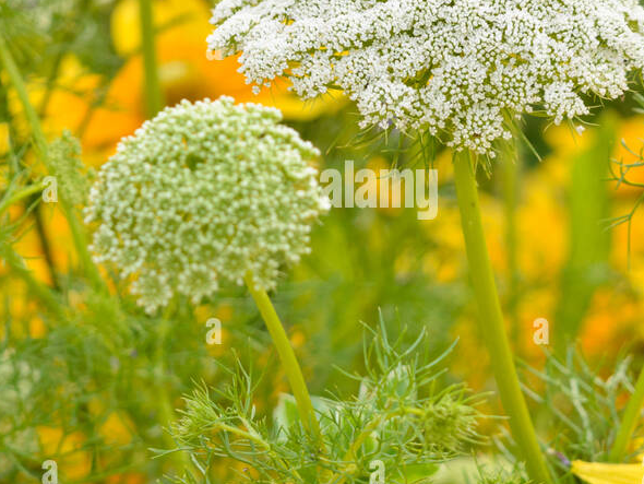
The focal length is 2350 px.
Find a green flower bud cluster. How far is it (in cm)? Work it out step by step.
Position in the image: (204, 202)
Edges: (92, 248), (317, 154)
Apparent size = sqrt((317 - 92)^2 + (248 - 154)^2) = 244 px
Physical size ≈ 5.2 cm
Depth = focal length * physical size / apparent size = 2350 * 5.2 / 244 = 50.1 cm
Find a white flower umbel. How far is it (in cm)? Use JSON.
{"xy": [452, 49], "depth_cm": 51.9}
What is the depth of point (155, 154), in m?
0.51
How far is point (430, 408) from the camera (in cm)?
53.5
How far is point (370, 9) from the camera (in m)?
0.53
